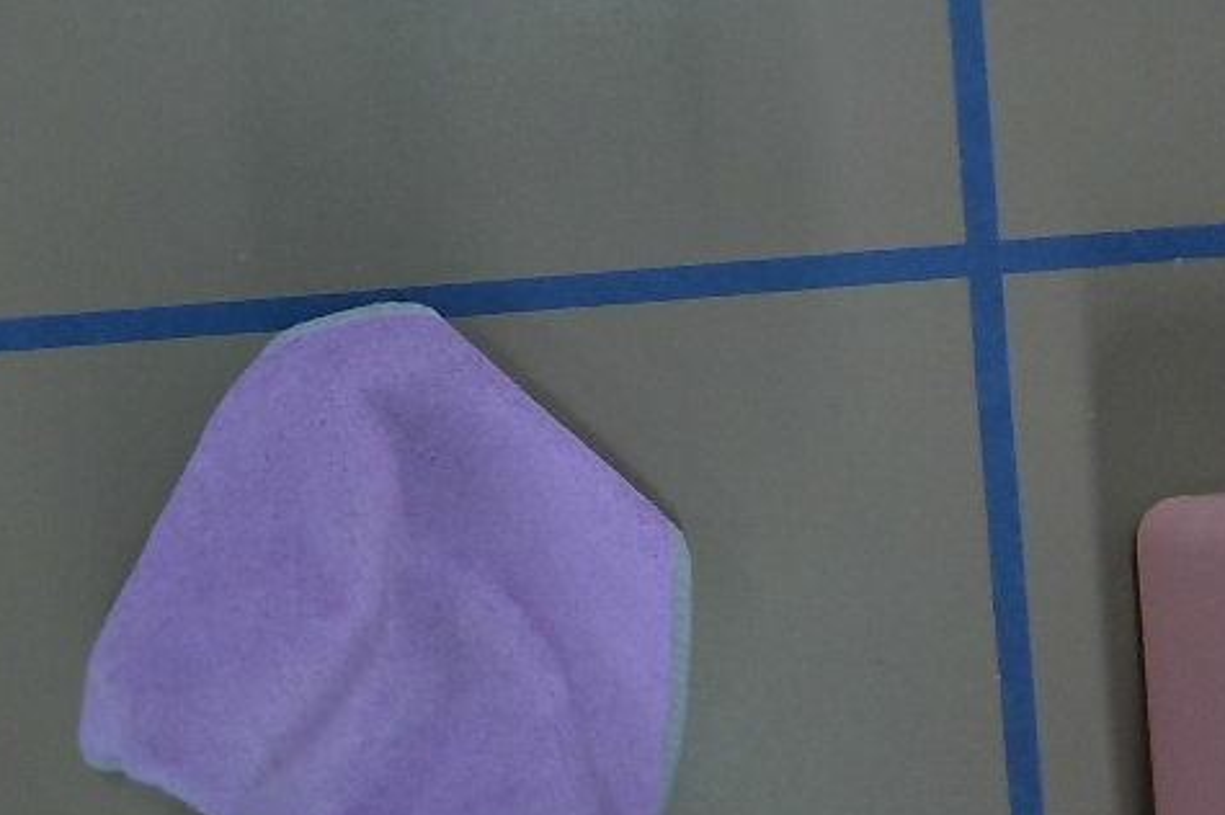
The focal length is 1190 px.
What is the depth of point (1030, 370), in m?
0.357
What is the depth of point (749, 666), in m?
0.360
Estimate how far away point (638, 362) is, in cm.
36.1
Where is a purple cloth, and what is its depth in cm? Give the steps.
Position in the image: (390, 646)
Endpoints: (171, 501), (671, 762)
Size in the image = sqrt((671 - 171)**2 + (762 - 501)**2) = 564 px
Actual size ~ 16.7 cm
Depth = focal length * actual size / size in the image = 1190 * 16.7 / 564 = 35.2 cm
